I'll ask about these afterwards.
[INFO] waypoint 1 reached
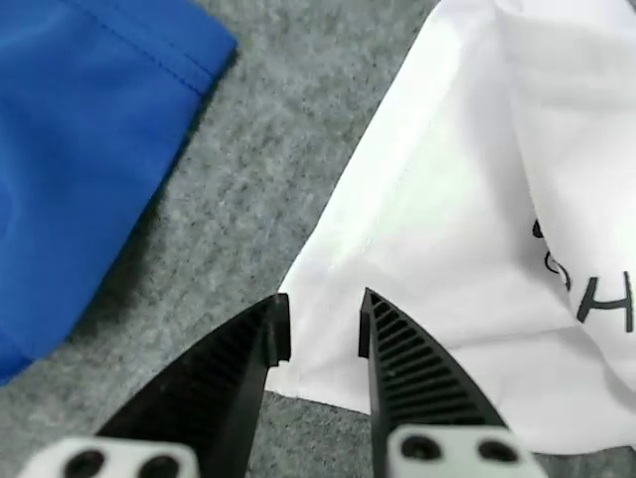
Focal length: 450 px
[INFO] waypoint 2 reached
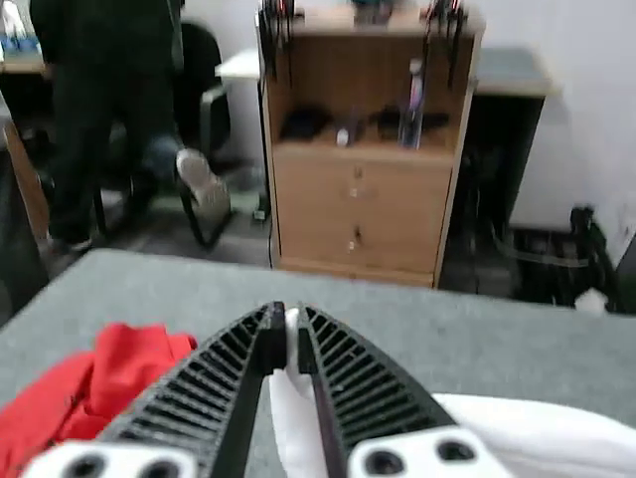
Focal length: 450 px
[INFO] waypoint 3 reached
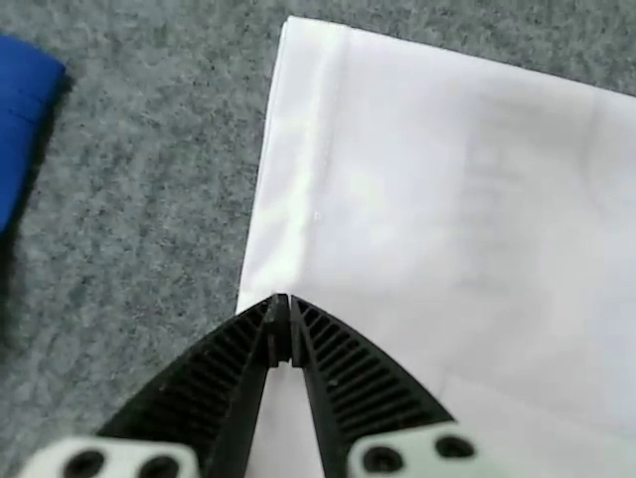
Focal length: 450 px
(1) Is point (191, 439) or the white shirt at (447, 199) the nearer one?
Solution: point (191, 439)
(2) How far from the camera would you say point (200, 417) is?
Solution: 3.3 inches
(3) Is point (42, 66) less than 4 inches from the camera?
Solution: no
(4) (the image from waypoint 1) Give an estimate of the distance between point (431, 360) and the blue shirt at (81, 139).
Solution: 4.2 inches
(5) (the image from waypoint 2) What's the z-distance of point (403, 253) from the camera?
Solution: 55.9 inches
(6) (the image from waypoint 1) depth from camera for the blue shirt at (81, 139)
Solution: 5.0 inches
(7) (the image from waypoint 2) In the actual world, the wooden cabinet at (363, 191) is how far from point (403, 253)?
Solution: 10.0 inches
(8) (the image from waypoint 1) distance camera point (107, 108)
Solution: 5.0 inches
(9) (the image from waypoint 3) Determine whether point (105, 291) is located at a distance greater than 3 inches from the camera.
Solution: yes
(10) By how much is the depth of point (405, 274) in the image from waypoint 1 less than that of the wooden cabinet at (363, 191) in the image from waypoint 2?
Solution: 46.4 inches
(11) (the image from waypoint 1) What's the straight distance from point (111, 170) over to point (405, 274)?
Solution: 3.7 inches
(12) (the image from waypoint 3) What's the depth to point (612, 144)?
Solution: 5.9 inches
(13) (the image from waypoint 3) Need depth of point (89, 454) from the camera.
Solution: 2.8 inches
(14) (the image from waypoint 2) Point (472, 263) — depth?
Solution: 64.2 inches
